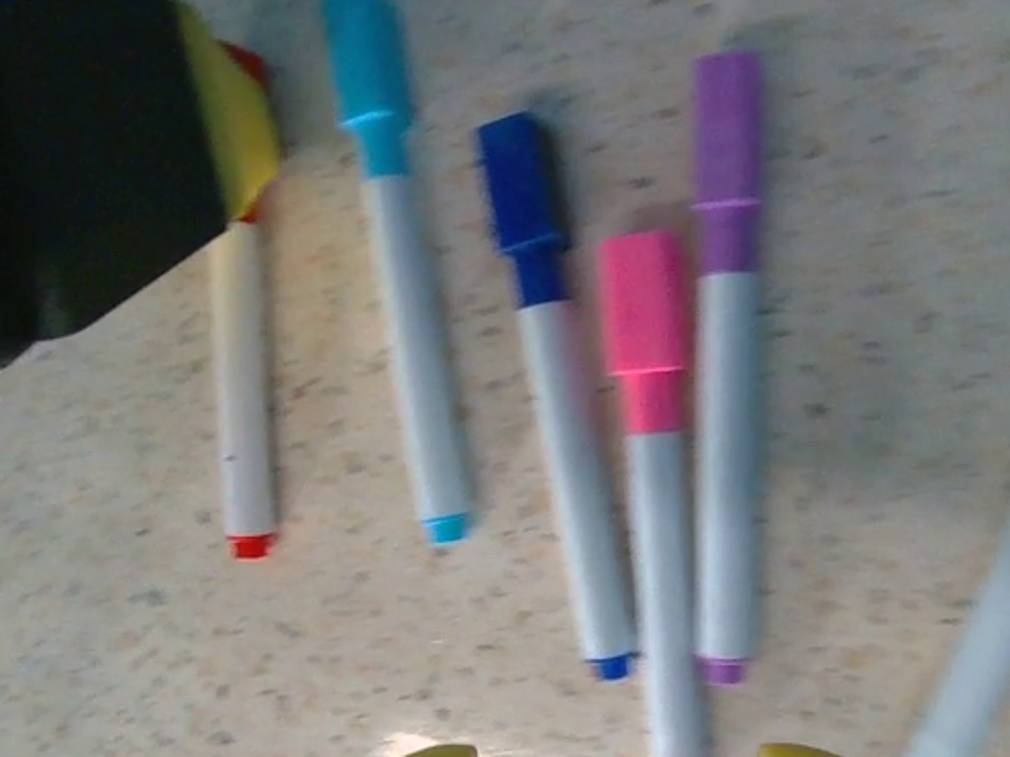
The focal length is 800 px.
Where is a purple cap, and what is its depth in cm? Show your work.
Location: (727, 203)
Edge pixels: (727, 54), (727, 270)
Apparent size = 270 - 54 = 216 px
Real size: about 3.4 cm
Distance from the camera = focal length * real size / apparent size = 800 * 3.4 / 216 = 12.6 cm
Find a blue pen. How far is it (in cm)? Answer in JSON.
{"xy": [368, 56], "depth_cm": 15.1}
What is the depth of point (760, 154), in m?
0.135
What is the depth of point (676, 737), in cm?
14.8
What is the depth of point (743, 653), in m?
0.142
